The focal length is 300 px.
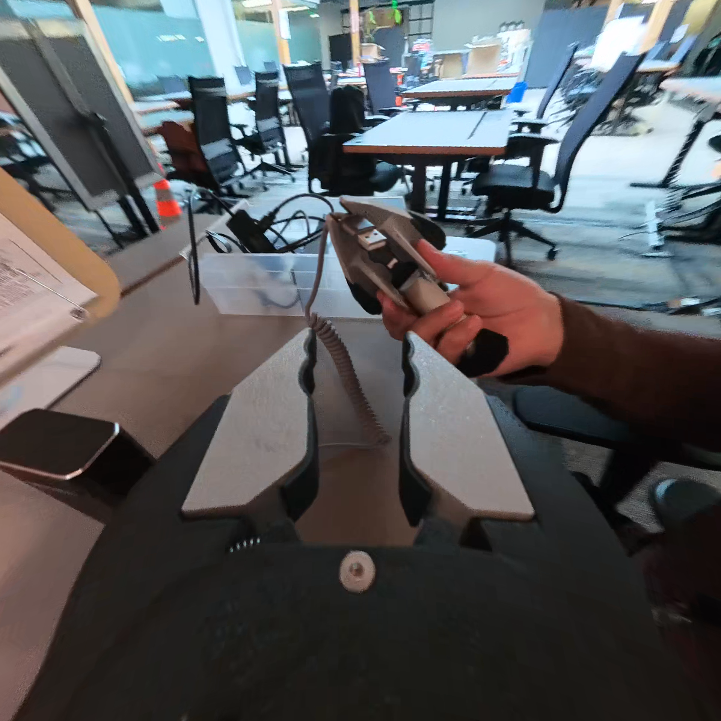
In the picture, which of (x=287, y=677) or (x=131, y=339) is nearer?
(x=287, y=677)

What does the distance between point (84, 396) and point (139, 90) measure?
6338mm

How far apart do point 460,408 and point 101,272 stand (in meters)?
0.452

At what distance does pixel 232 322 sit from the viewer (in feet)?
1.470

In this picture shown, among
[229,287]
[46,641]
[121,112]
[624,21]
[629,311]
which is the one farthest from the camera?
[624,21]

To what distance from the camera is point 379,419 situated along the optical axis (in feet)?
1.029

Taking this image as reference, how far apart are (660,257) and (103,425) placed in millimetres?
2871

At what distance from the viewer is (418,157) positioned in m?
1.460

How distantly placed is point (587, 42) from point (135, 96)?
673.3 centimetres

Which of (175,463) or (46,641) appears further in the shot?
(46,641)

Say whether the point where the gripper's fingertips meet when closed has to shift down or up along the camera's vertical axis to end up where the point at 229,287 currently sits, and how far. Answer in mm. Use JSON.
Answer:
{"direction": "up", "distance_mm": 86}

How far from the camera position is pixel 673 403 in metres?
0.276

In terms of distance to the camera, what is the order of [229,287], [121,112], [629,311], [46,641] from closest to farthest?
[46,641]
[229,287]
[121,112]
[629,311]

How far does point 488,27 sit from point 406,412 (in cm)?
740.8

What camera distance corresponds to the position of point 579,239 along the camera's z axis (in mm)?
2231

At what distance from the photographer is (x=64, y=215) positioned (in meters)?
3.229

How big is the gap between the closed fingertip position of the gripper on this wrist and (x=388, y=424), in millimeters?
178

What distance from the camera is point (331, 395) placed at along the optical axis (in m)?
0.340

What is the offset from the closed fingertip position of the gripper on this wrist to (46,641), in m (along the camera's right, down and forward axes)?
(-0.211, 0.204, 0.051)

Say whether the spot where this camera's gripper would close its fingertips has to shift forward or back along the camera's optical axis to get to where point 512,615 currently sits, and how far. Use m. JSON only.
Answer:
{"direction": "back", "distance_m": 0.107}

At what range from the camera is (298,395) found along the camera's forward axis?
0.093 metres

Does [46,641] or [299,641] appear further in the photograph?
[46,641]

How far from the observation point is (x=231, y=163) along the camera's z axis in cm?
256.7

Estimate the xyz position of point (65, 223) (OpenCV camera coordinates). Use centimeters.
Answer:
(-296.7, -137.5, 304.6)

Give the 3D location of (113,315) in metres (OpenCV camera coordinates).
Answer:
(-0.392, -0.072, 0.479)

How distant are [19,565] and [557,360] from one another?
46.3 cm

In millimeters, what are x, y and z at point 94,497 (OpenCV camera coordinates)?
(-104, 54, 119)
